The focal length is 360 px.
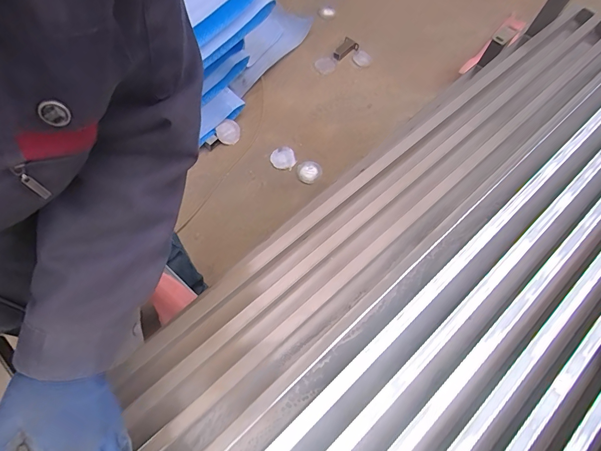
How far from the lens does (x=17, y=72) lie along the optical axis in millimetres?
181

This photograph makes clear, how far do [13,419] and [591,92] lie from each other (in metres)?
1.049

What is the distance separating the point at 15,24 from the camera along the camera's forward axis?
164mm

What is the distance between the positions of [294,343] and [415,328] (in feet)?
0.587

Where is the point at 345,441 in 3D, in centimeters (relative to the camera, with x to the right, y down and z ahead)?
(5.9, 28.3, 46.8)

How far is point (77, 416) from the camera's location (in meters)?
0.326

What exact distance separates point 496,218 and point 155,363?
0.575 m

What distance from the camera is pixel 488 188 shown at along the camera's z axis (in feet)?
2.137

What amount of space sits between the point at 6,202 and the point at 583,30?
42.78 inches

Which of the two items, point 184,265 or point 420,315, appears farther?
point 184,265

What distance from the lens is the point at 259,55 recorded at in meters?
1.807

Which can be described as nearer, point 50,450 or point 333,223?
point 50,450

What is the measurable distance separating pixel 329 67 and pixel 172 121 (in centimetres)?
159.7

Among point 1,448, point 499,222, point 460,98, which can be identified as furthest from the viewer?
point 460,98

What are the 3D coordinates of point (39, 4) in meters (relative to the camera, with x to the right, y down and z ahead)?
(-0.118, -0.100, 0.161)

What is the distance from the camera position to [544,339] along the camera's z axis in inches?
20.09

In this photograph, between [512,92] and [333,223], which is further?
[512,92]

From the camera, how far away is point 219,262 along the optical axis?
1.313 meters

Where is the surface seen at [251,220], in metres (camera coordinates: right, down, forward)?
(-0.193, -0.021, 1.417)

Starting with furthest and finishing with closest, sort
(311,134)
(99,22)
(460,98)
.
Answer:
(311,134)
(460,98)
(99,22)

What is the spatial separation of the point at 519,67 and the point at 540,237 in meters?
0.412

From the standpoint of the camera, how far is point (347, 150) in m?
1.591

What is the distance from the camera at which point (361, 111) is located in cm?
169.7
